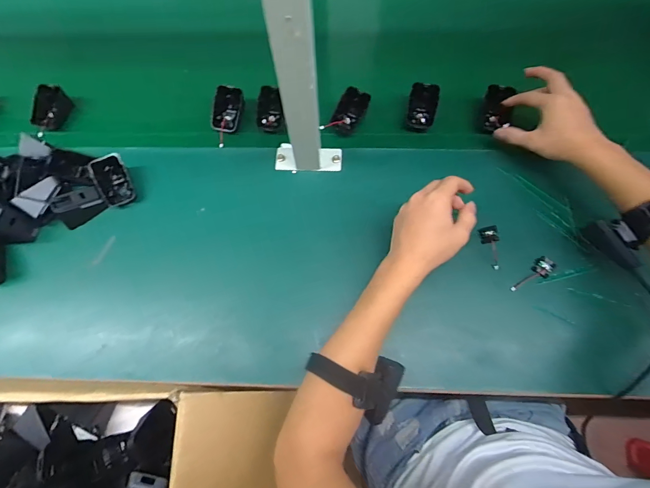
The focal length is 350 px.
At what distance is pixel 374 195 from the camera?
1.866ft

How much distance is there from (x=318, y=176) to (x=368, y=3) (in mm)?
1541

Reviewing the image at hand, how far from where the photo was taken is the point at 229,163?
552mm

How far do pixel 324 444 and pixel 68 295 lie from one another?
46.8 cm

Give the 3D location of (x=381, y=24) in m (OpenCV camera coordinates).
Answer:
(0.257, -0.997, 1.601)

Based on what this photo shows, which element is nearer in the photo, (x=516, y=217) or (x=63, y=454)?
(x=63, y=454)

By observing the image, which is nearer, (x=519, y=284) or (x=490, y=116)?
(x=519, y=284)

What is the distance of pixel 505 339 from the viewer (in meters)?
0.450

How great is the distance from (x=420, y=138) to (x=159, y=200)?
42.8 cm

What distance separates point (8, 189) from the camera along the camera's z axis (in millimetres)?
523

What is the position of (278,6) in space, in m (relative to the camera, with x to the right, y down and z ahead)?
(-0.040, -0.202, 0.299)

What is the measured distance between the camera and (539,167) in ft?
1.671

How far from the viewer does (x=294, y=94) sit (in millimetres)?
390

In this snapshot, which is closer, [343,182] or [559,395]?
[559,395]

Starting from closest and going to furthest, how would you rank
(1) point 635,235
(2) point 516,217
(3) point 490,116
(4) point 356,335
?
(4) point 356,335 → (1) point 635,235 → (2) point 516,217 → (3) point 490,116

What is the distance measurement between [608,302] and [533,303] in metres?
0.089

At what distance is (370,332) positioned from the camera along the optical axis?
373mm

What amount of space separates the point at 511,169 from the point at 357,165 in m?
0.234

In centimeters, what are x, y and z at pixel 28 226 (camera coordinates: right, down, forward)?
(-44.3, -2.6, 52.6)

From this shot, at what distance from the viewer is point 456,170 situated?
55.5 cm

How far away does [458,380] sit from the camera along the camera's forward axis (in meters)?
0.437

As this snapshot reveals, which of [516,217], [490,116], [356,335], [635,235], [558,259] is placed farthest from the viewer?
[490,116]

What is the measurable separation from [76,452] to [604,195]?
0.737 metres
